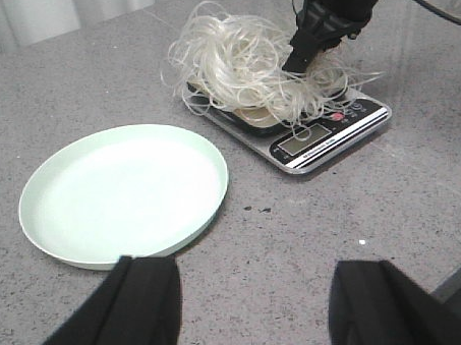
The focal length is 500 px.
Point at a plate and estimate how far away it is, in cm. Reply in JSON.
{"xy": [133, 190], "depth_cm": 46.3}
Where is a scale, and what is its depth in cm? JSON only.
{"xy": [329, 134], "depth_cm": 48.9}
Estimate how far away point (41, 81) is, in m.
0.64
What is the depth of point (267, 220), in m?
0.43
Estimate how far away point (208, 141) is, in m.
0.48
